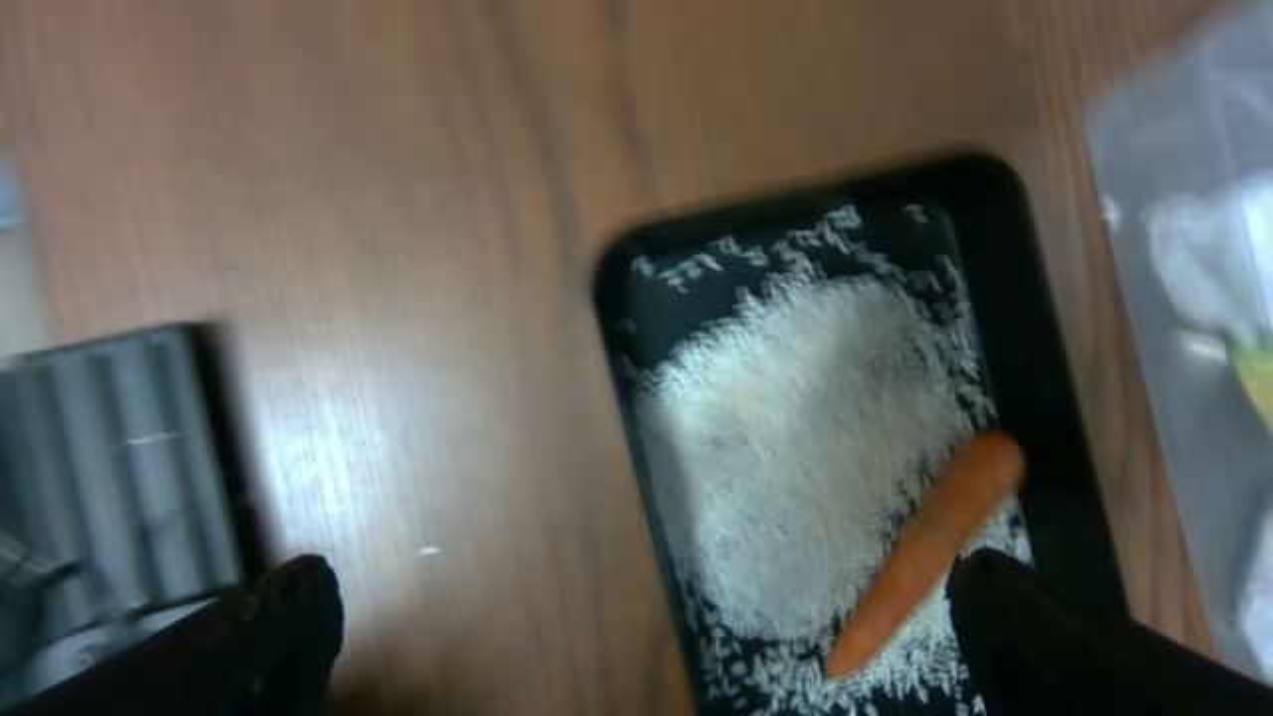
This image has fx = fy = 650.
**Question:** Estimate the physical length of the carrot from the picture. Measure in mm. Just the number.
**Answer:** 126

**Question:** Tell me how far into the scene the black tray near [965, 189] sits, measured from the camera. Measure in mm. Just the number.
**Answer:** 287

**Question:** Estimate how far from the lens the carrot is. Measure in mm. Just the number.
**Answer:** 277

